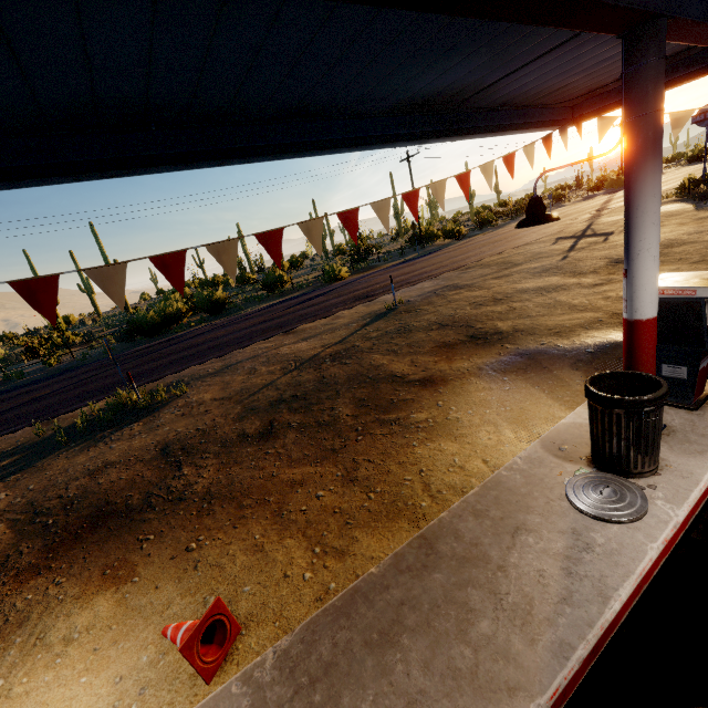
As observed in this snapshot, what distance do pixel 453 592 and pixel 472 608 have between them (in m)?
0.19

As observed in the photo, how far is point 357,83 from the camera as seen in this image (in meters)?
3.21

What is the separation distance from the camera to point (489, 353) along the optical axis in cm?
747

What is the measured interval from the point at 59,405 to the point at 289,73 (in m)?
12.1

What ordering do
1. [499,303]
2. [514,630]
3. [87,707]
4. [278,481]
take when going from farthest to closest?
1. [499,303]
2. [278,481]
3. [87,707]
4. [514,630]

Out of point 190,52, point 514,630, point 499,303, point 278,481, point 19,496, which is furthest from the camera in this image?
point 499,303

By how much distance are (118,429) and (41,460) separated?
143cm

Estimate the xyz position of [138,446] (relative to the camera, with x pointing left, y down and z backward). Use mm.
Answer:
(4167, 1789, -6855)

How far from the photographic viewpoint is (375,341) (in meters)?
9.55

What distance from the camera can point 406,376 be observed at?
716 centimetres

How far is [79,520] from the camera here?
5.09 meters

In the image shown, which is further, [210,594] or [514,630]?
[210,594]

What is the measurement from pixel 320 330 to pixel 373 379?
5092 mm

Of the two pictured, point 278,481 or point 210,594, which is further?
point 278,481

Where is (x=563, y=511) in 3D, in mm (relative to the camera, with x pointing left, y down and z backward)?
(-1960, 1474, -3311)

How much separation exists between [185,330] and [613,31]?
20.4m

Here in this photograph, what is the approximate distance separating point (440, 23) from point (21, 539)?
303 inches

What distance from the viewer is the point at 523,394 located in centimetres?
577

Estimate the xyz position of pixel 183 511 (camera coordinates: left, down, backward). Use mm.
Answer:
(2312, 2133, -4789)

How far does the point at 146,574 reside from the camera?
12.8 feet

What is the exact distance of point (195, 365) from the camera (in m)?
11.2

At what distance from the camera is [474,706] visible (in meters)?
2.16

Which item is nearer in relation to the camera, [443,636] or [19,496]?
[443,636]
